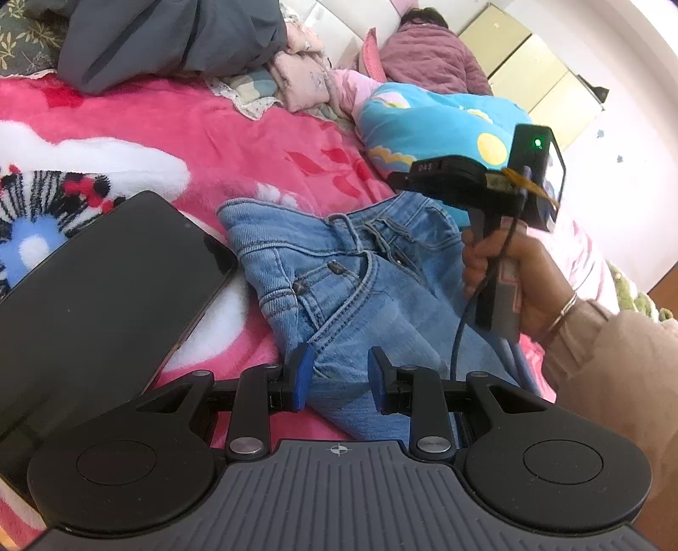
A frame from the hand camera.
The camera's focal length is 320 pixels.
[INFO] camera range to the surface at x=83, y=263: 0.110 metres.
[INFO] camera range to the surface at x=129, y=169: 0.158 metres.
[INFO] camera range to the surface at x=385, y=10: 0.792 metres.
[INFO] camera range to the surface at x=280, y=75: 0.398 metres.
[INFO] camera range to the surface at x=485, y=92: 0.863 metres.
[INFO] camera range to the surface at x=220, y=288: 0.157 metres.
